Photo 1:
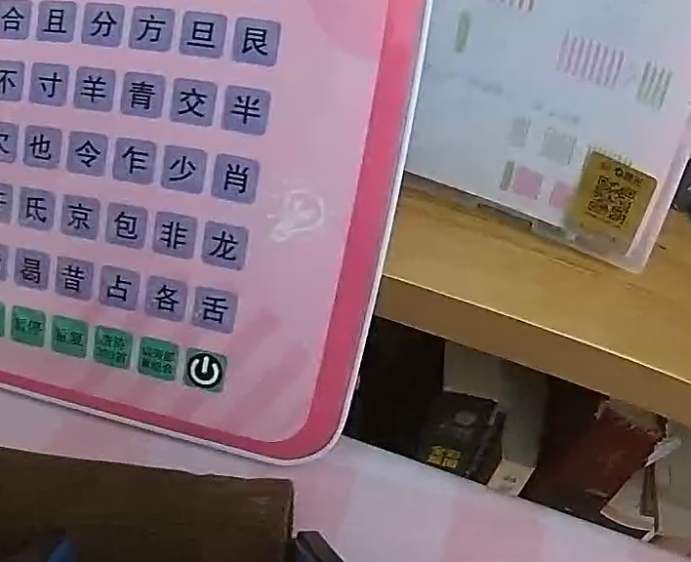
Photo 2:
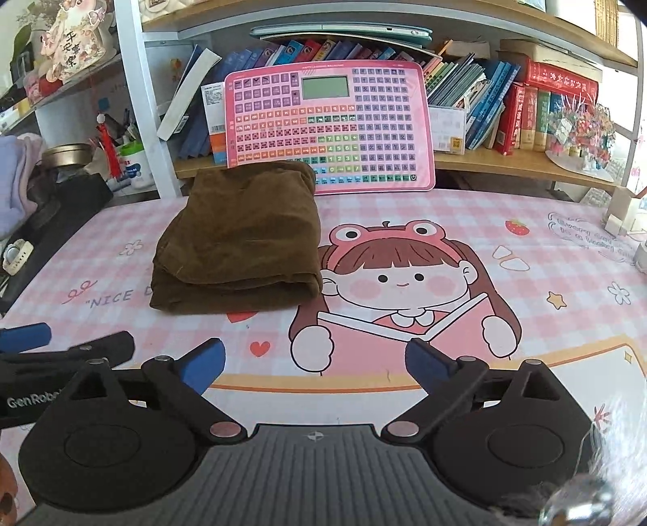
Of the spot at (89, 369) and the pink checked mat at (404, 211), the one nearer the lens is the spot at (89, 369).
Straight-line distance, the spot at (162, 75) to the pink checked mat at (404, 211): 0.519 metres.
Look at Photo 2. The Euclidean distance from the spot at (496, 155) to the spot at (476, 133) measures 0.055 metres.
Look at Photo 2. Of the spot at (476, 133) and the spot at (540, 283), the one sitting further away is the spot at (476, 133).
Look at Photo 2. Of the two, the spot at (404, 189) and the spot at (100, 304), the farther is the spot at (404, 189).
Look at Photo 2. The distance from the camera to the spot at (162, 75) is 0.449 metres.
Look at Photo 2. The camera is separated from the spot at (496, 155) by 0.448 metres.
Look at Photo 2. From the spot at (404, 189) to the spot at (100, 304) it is 0.438 metres.
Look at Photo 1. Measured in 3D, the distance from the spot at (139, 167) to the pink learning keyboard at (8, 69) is 0.042 metres.
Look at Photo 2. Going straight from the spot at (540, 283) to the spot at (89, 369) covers 0.361 metres.
